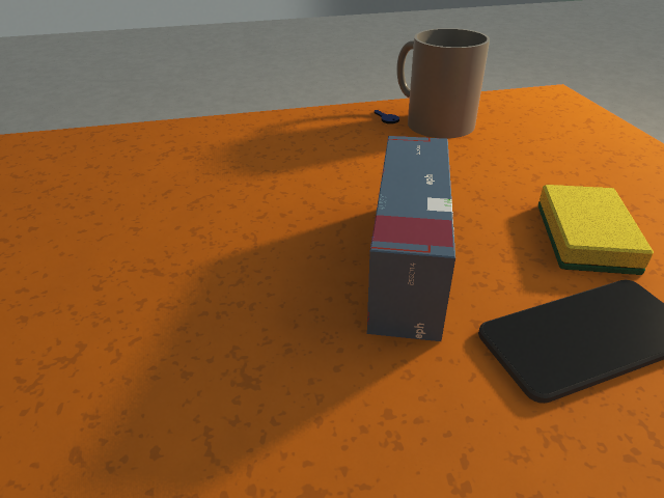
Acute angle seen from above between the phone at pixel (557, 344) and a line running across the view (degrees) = 20
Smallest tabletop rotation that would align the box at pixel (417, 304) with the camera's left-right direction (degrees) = 81
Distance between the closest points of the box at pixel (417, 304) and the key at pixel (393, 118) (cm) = 20
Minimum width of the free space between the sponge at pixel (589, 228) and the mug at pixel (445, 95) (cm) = 17
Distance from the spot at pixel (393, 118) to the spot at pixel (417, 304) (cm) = 39
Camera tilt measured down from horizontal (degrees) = 37
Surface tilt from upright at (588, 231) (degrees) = 90
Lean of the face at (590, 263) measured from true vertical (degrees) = 2
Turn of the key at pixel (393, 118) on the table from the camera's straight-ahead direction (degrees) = 31
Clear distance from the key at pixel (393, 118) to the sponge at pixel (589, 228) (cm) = 24
